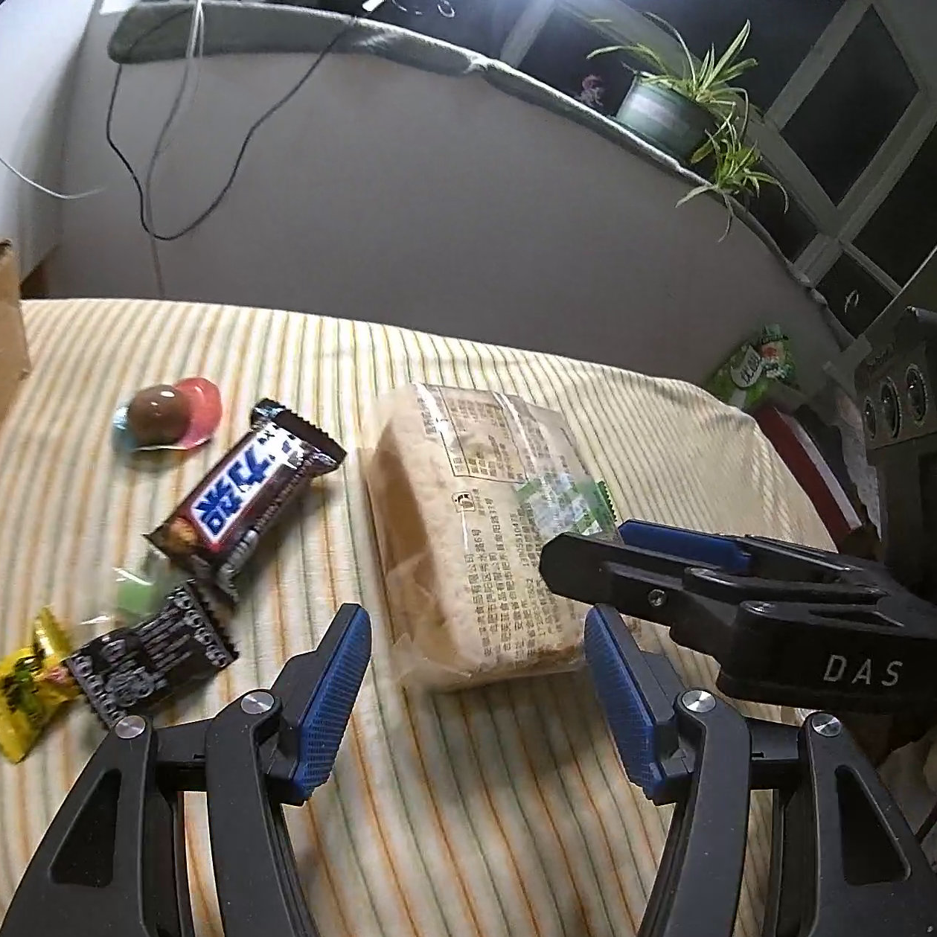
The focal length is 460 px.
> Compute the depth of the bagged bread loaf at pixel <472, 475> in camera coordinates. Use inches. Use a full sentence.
The bagged bread loaf at pixel <472, 475> appears at a camera distance of 5.8 in.
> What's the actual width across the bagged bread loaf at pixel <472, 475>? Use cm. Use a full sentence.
A grasp on the bagged bread loaf at pixel <472, 475> requires a jaw opening of about 8.9 cm.
